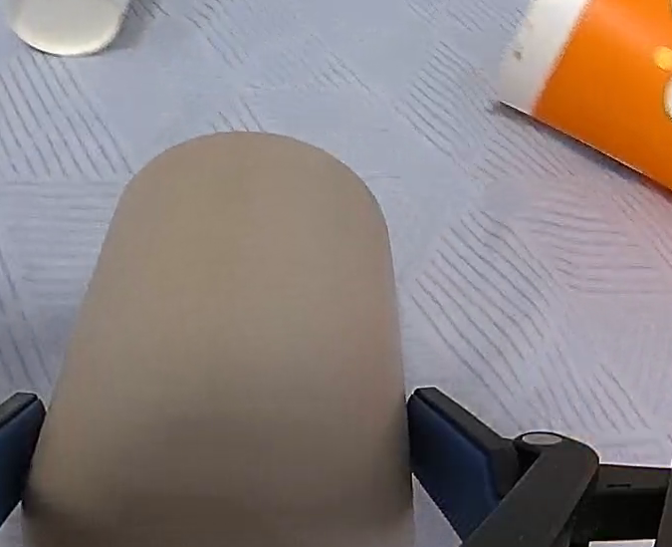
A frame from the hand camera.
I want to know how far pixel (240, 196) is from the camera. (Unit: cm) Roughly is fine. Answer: Roughly 14cm
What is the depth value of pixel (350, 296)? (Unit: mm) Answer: Roughly 130mm
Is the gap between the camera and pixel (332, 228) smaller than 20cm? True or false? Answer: True
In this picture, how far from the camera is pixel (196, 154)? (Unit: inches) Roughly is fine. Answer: Roughly 6in
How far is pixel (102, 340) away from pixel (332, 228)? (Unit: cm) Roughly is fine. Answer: Roughly 5cm
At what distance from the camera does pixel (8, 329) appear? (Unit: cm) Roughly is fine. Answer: Roughly 21cm
